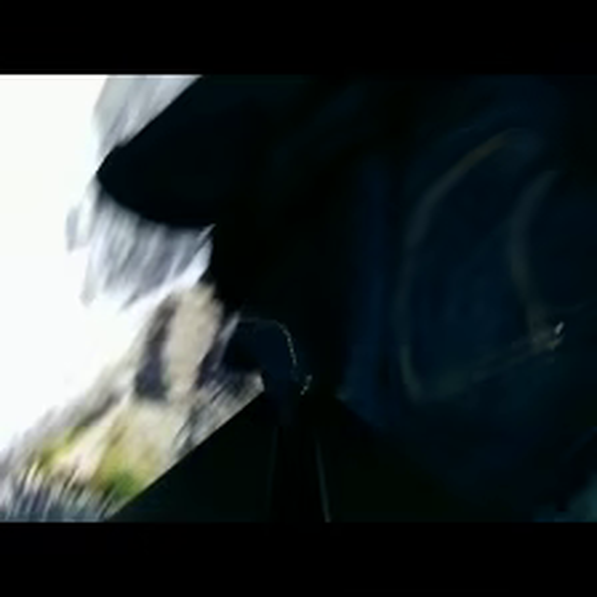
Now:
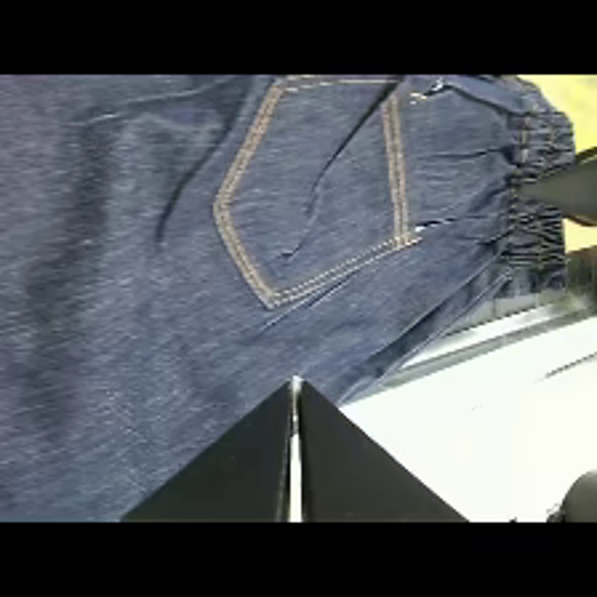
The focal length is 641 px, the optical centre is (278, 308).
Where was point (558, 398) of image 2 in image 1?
out of view
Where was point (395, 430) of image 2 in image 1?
out of view
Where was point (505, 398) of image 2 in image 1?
out of view
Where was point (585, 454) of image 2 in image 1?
out of view
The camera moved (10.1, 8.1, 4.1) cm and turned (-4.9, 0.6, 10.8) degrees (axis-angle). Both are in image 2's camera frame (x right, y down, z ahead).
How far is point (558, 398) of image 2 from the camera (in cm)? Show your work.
In image 1: out of view, so can't triangulate
Depth: about 52.9 cm
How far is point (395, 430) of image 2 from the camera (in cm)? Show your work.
In image 1: out of view, so can't triangulate
Depth: about 42.5 cm
